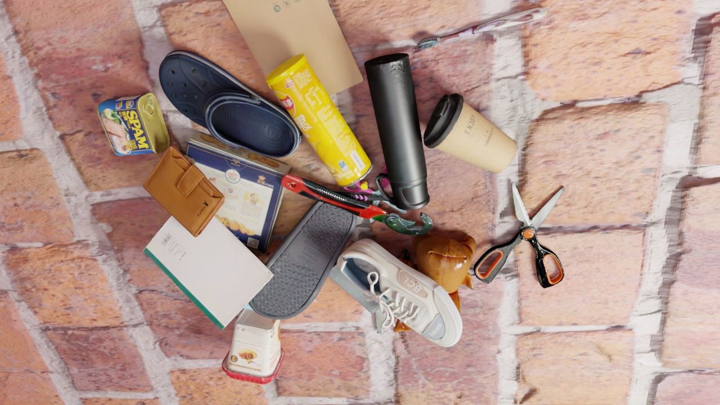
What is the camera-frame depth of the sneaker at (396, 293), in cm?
85.9
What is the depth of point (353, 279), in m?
1.01
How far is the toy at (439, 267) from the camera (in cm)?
93.3
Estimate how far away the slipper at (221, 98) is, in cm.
83.1
